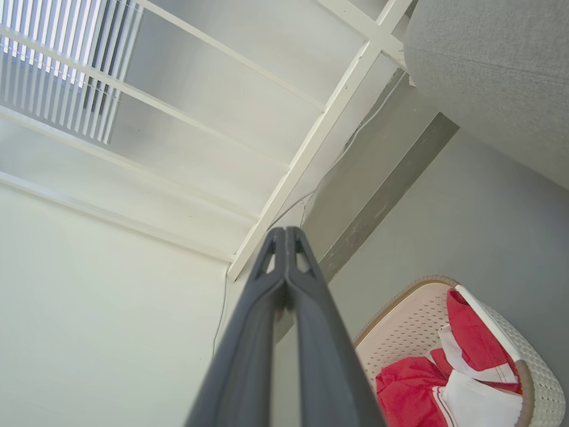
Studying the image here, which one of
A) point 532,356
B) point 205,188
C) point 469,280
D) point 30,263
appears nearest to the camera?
point 532,356

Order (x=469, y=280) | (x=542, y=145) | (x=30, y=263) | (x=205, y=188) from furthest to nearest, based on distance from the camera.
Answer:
(x=205, y=188) → (x=30, y=263) → (x=469, y=280) → (x=542, y=145)

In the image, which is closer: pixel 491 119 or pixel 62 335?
pixel 491 119

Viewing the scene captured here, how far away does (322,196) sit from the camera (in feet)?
3.35

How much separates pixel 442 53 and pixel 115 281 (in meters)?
0.99

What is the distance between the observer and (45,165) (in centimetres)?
85.9

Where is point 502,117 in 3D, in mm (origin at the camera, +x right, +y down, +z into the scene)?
(205, -90, 273)

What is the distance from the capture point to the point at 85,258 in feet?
2.85

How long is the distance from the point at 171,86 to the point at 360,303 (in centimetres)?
87.5

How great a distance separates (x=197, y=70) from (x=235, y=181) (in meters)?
0.40

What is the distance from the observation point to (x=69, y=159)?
0.89 meters

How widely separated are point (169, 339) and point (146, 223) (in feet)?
1.27

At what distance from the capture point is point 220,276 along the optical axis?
1.04 meters

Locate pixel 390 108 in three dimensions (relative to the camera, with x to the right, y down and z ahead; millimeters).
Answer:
(309, -303, 846)

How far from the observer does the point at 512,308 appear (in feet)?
1.45

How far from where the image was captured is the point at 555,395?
311 mm

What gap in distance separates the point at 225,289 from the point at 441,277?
778mm

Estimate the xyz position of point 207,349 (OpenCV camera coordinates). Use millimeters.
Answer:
(-264, 466, 979)

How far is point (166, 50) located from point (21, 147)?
53.4 centimetres

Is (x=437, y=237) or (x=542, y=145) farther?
(x=437, y=237)

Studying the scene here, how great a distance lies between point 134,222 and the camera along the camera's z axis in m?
0.91

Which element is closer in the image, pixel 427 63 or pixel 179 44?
pixel 427 63

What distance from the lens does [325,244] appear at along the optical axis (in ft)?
2.85
